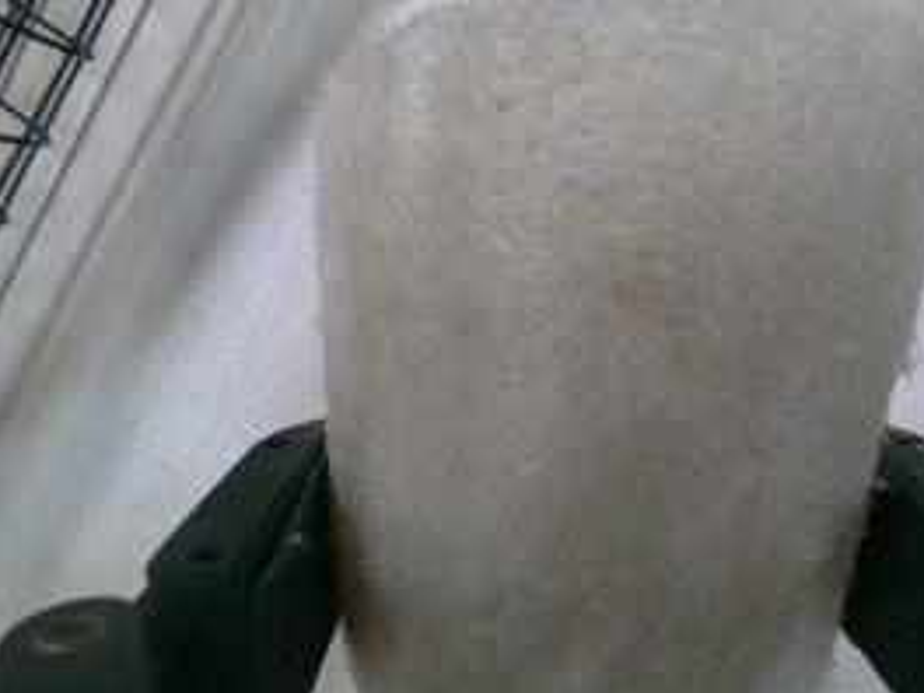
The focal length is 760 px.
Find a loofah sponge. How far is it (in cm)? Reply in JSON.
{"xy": [628, 176], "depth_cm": 5.6}
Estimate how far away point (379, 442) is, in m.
0.070
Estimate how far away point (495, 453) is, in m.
0.065
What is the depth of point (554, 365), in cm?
6.1
